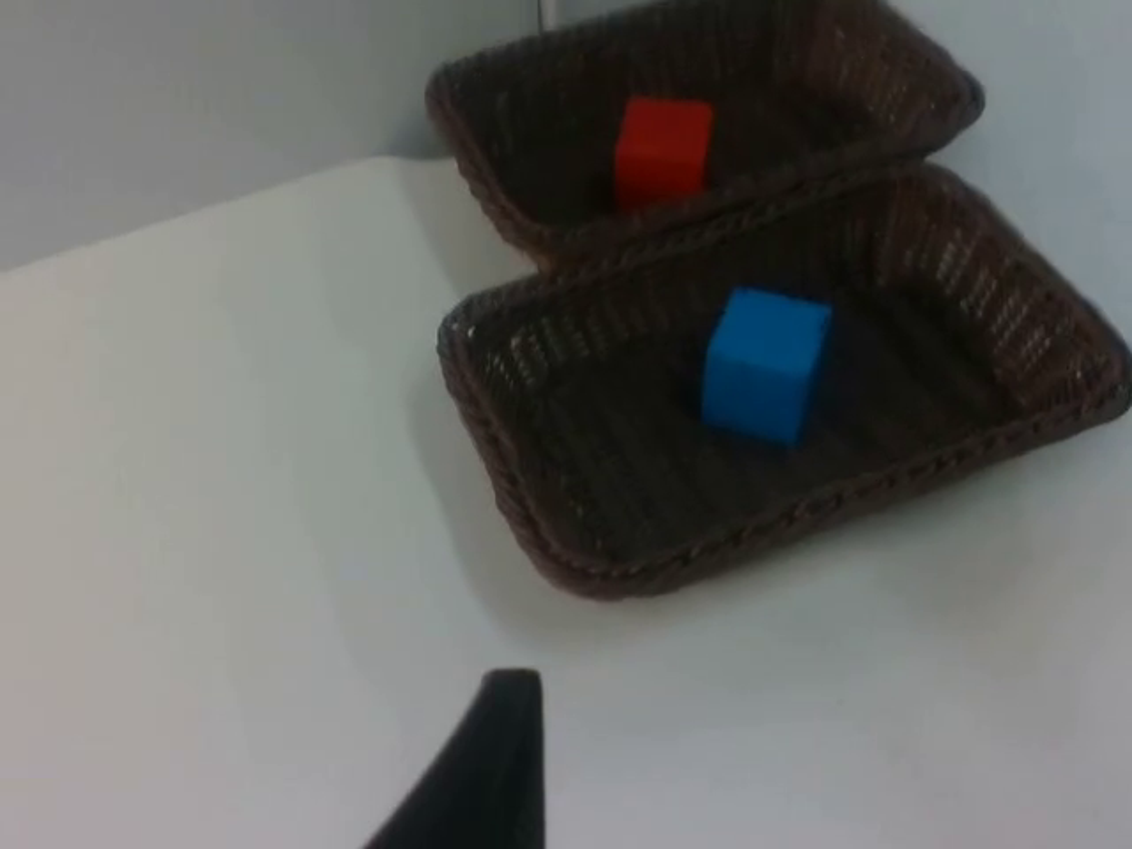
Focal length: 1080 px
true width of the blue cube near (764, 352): 5.0 centimeters
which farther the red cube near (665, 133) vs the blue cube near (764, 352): the red cube
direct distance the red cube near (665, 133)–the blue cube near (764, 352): 17.2 centimeters
